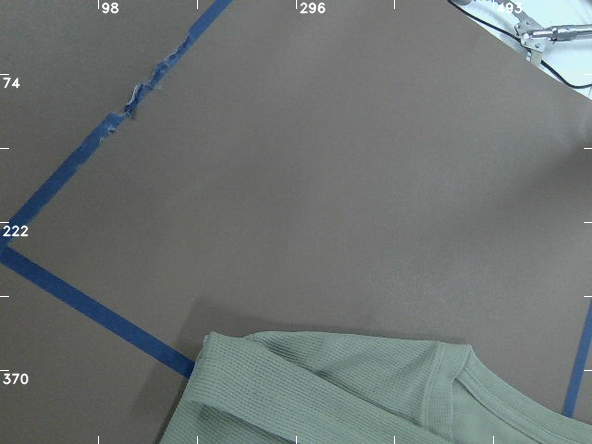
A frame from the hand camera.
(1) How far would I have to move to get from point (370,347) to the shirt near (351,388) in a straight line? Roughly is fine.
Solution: 30 mm.
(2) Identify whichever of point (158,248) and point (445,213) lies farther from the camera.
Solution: Point (445,213).
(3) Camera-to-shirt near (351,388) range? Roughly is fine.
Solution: 287 mm.
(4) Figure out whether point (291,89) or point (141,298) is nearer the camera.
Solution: Point (141,298).
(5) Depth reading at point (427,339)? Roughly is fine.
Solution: 310 mm.
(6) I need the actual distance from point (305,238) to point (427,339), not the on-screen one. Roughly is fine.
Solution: 115 mm.
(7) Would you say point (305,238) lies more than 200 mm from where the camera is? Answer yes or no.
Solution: Yes.
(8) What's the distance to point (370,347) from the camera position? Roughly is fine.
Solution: 295 mm.
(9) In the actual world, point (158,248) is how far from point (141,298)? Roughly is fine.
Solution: 33 mm.
